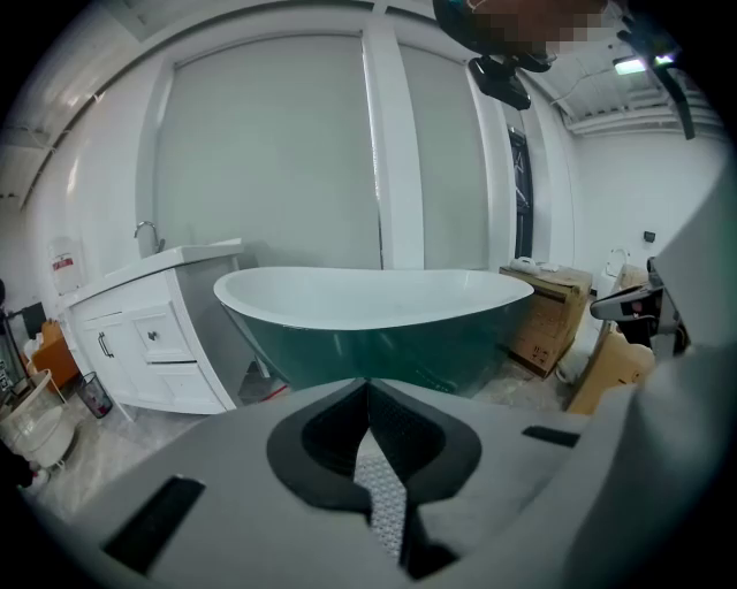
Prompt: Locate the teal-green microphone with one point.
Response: I can't tell, because I don't see any teal-green microphone.

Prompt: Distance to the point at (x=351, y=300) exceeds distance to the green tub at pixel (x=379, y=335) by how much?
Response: It's 64 centimetres deeper.

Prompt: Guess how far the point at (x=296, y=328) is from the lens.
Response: I'd say 24 centimetres.

